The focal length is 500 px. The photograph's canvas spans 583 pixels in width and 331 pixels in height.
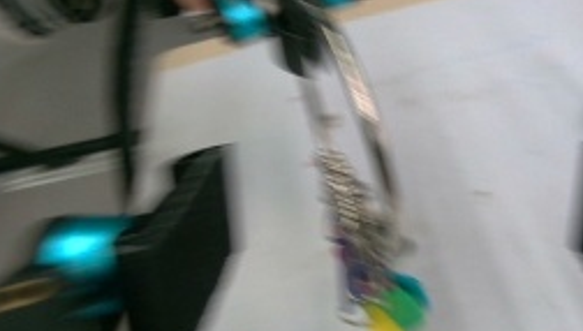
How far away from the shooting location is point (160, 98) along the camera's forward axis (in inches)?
21.91

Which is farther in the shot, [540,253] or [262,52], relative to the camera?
[262,52]

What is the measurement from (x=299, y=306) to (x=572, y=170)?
21.2cm

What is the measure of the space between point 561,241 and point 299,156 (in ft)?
0.697

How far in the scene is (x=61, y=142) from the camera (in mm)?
1417

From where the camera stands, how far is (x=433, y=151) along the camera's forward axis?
15.16 inches

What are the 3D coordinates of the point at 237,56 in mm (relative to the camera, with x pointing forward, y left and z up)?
(587, 60, 125)

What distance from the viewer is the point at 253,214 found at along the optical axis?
386 mm

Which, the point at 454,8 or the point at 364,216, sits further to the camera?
the point at 454,8

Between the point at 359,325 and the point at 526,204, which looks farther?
the point at 526,204

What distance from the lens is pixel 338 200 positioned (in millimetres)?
190

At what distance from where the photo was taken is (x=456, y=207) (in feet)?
1.110

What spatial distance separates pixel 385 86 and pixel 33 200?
1.057 m

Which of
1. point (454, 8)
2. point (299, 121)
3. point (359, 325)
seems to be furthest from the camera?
point (454, 8)

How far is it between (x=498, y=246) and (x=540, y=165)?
8.1 cm

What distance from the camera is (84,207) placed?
3.938 feet

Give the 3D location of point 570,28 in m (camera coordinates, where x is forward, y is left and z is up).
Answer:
(0.464, -0.276, 0.135)

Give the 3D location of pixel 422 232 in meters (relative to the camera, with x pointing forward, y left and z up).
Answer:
(0.330, -0.088, -0.045)

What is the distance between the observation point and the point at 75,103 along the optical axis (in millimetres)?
1574

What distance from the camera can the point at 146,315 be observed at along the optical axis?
0.067m

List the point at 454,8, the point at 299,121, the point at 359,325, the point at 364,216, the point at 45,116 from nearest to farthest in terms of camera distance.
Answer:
the point at 364,216 < the point at 359,325 < the point at 299,121 < the point at 454,8 < the point at 45,116

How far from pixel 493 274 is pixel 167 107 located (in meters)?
0.370

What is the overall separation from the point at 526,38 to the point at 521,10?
6.2 cm
